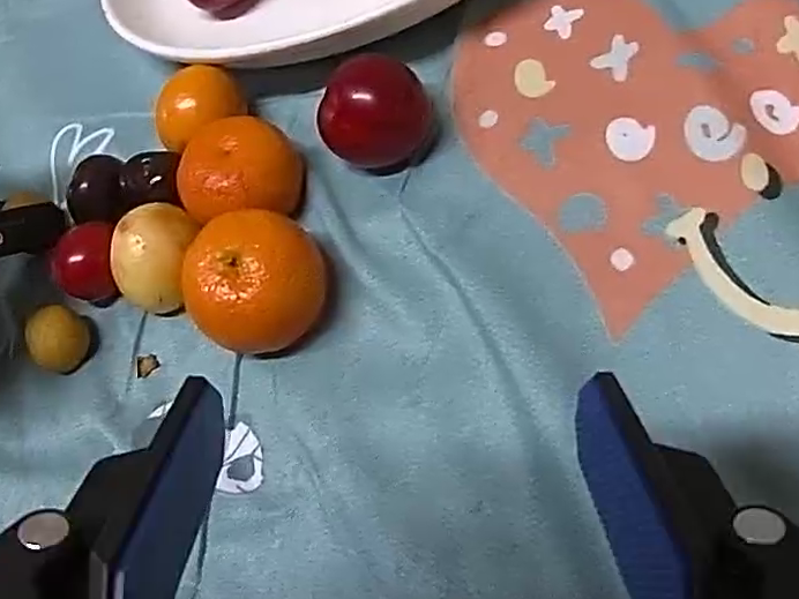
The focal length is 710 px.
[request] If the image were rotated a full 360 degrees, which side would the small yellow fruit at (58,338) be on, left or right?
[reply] left
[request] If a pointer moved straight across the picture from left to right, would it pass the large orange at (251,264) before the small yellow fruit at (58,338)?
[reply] no
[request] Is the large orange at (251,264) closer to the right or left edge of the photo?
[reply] left
